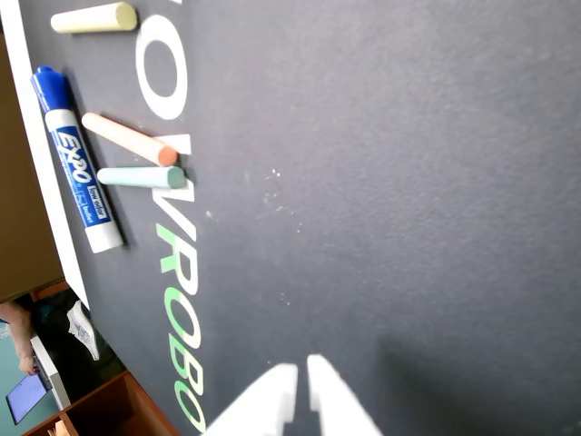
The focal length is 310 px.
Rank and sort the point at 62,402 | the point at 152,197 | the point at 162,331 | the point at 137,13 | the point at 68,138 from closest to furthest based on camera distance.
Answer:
the point at 137,13 → the point at 152,197 → the point at 68,138 → the point at 162,331 → the point at 62,402

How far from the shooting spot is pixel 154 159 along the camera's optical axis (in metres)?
0.138

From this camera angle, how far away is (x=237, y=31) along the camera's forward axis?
9.6 centimetres

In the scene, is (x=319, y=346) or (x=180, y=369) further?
(x=180, y=369)

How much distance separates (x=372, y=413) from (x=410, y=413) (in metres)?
0.015

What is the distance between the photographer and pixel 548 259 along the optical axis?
62 millimetres

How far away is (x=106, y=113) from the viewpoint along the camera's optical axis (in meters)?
0.176

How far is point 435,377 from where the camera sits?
0.282 ft

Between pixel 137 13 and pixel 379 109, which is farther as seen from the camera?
pixel 137 13

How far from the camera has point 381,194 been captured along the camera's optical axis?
8.1cm

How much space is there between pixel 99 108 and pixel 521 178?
0.663 feet

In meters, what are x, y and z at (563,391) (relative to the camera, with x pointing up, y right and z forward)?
(-0.036, 0.059, 0.066)

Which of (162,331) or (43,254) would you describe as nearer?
(162,331)

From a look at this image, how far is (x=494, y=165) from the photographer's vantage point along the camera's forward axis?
6.3 cm

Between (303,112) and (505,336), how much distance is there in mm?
74

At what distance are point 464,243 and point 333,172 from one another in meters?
0.037

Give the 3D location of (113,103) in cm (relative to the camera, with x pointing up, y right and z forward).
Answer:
(6.3, -9.2, 16.6)

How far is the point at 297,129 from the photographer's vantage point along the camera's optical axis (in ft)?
0.303

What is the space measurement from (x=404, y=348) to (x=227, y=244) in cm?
7.8

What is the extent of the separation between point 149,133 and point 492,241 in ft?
0.475

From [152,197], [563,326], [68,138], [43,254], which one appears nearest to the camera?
[563,326]

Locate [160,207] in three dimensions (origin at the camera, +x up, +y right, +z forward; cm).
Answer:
(0.8, -6.7, 16.5)

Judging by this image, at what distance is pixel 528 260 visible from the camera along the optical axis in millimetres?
64
